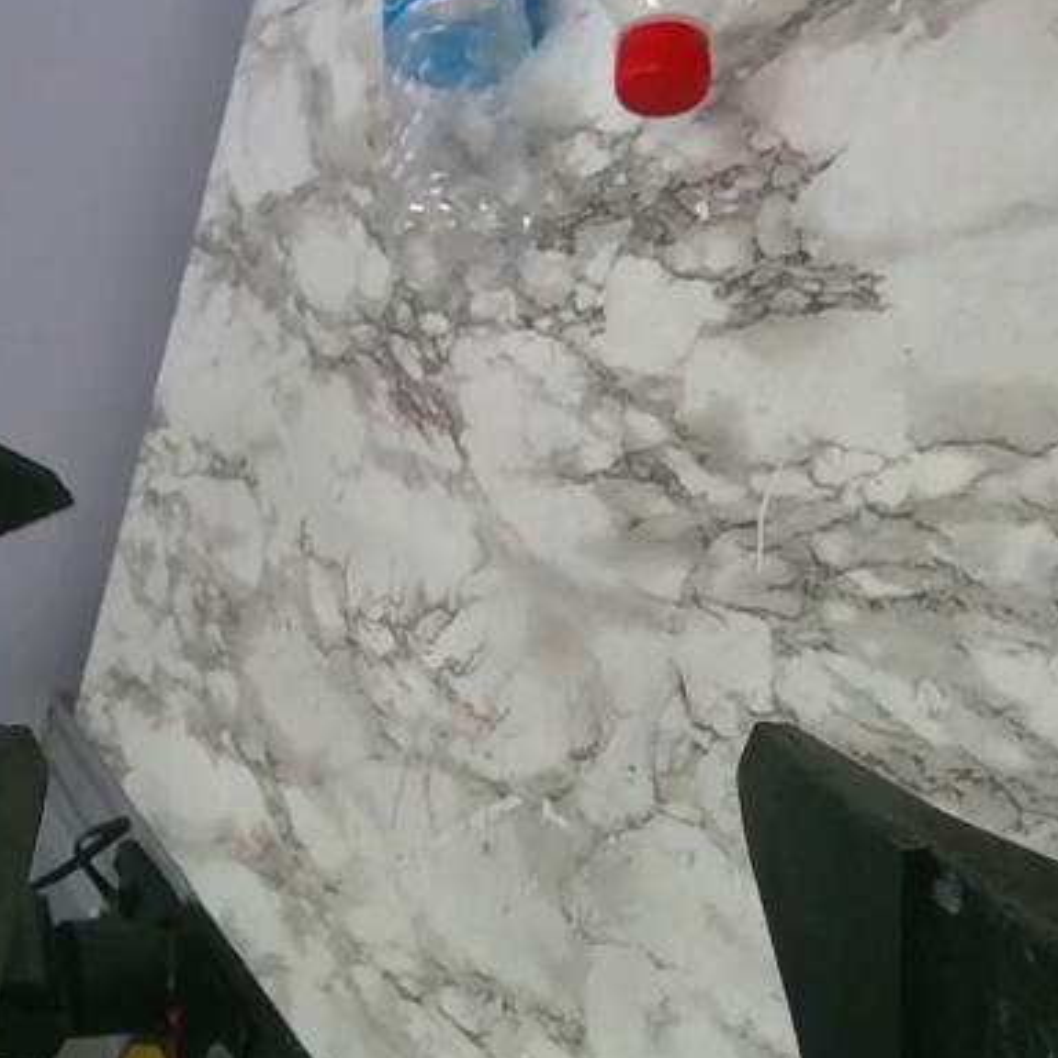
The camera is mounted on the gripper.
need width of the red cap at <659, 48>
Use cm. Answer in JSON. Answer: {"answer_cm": 3.1}
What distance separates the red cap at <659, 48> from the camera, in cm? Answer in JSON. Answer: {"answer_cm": 38.7}
